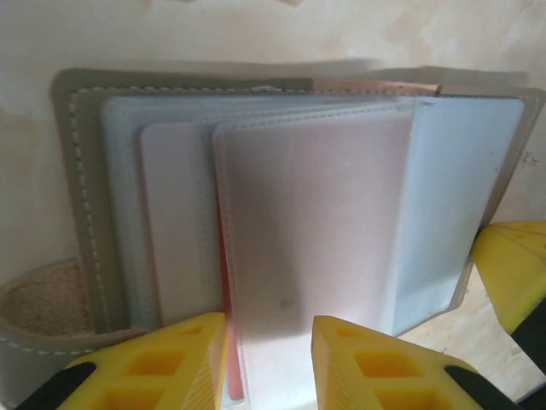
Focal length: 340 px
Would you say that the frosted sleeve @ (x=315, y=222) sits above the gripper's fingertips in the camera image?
yes
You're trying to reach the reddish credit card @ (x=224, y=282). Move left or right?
left
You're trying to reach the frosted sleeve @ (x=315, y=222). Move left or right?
right
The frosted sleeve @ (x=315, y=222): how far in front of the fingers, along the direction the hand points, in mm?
12
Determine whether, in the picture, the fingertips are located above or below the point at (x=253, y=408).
above
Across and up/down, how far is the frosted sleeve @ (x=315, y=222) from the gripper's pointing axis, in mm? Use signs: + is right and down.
(12, -28)
